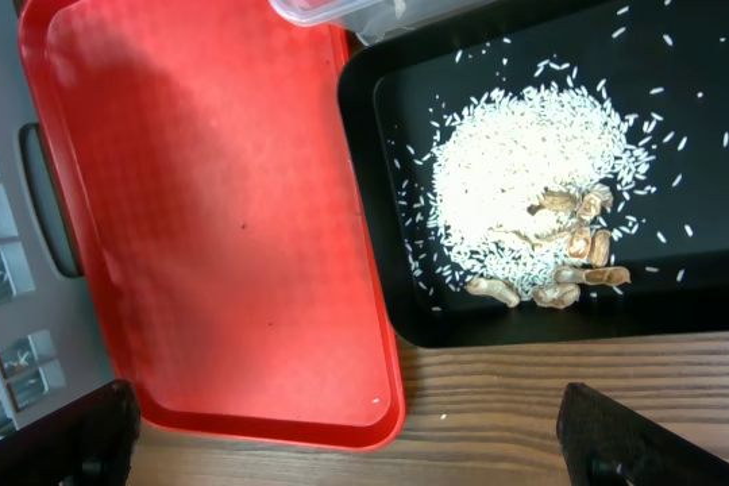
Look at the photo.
Ignoring left-right and up-down, how far ahead of the fingers along the gripper's axis is the black tray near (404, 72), in cm? Answer in JSON.
=> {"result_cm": 22.8}
Q: in the end effector's frame, how should the end effector translate to align with the black tray, in cm? Answer in JSON. Count right and down as positive.
=> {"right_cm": 3.4, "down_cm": -5.4}
